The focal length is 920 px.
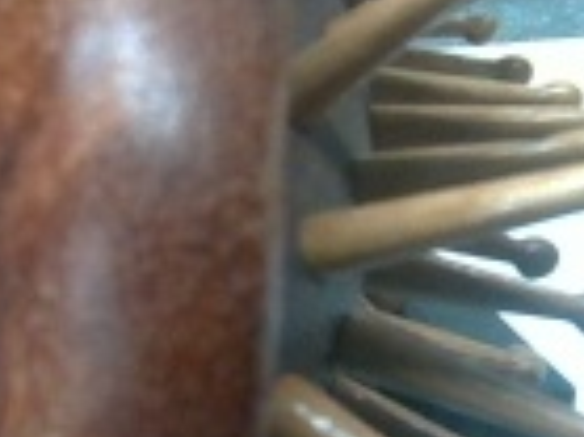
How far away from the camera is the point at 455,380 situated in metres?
0.073

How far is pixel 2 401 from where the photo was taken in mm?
55

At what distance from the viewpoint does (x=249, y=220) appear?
5.3cm

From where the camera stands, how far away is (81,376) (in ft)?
0.174

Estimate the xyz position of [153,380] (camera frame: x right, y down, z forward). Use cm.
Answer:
(-0.8, 0.9, 5.3)

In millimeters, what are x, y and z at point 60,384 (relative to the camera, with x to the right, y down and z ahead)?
(-14, 10, 53)

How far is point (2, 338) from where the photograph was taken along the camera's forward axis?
55 mm

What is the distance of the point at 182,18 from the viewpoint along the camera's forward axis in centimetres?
5.3

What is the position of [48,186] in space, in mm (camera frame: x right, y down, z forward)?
(-14, -2, 53)

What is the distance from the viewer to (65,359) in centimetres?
5.3

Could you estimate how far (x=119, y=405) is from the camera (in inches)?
2.09

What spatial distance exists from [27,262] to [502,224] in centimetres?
3.0

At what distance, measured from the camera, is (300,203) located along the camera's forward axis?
66 millimetres
